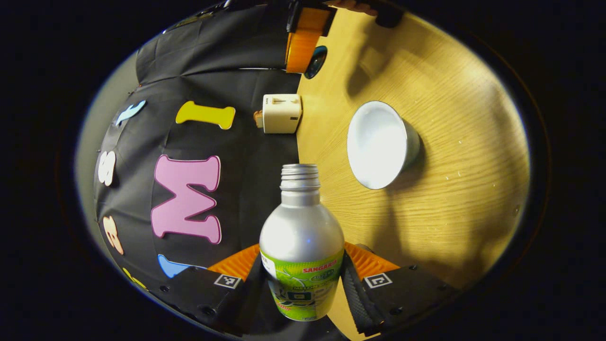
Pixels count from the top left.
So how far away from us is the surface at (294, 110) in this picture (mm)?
566 mm.
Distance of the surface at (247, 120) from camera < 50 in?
Yes.
